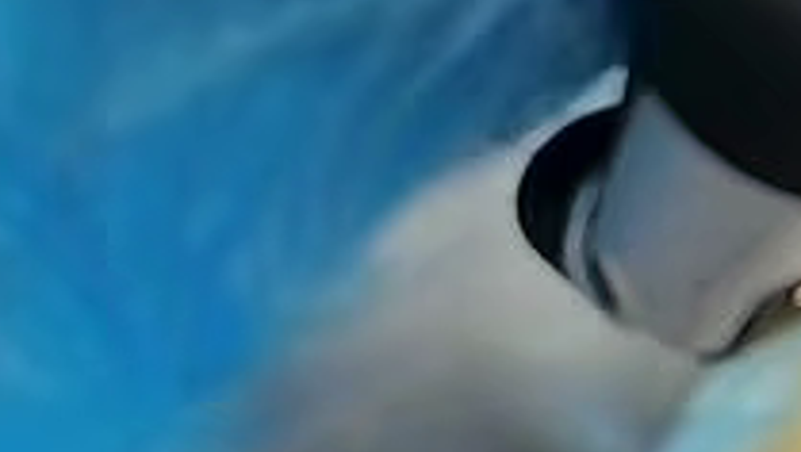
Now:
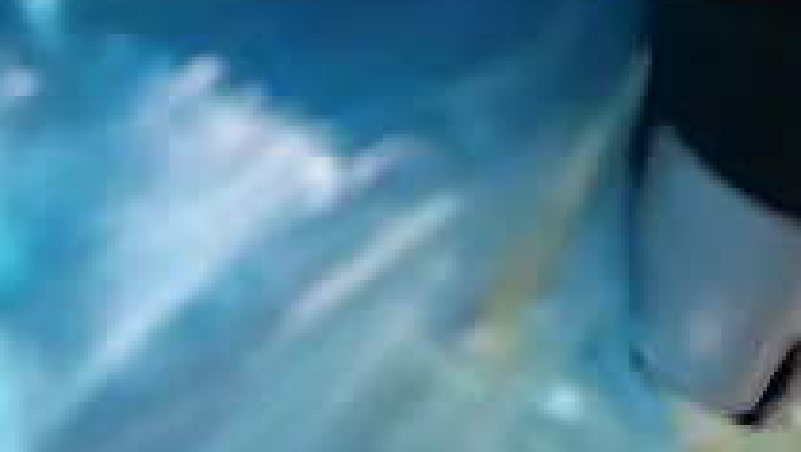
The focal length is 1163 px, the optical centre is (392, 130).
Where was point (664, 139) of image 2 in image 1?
on the gripper
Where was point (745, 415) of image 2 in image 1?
on the gripper
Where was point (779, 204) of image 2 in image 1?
on the gripper
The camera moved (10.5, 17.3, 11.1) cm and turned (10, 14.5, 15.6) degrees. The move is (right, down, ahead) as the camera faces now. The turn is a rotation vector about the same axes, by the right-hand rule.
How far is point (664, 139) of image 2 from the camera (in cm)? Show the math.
Same point in image 1: it moves with the camera, so can't triangulate
Depth by eye ~ 9.2 cm
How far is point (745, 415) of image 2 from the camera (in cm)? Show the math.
Same point in image 1: it moves with the camera, so can't triangulate
Depth by eye ~ 10.4 cm
